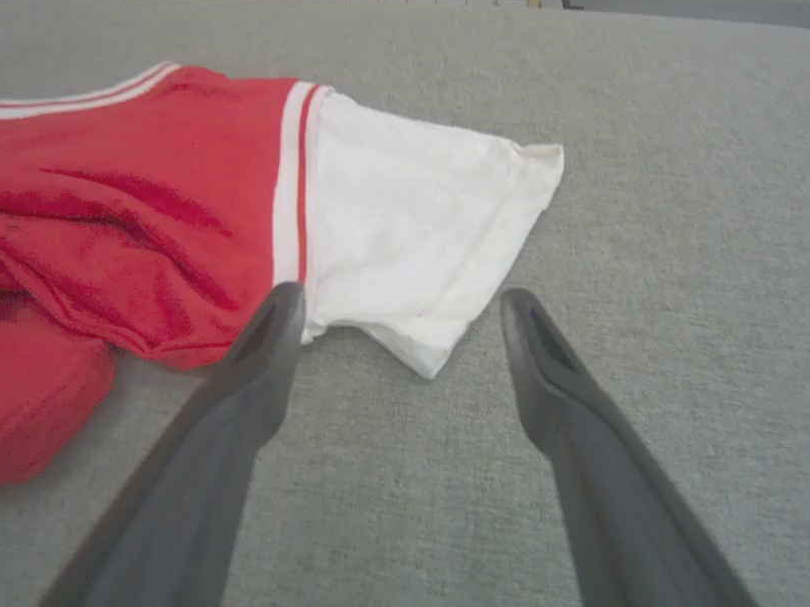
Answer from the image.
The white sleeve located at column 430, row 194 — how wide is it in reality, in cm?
Around 8.3cm.

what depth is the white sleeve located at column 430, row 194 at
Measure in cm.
Around 21.1cm.

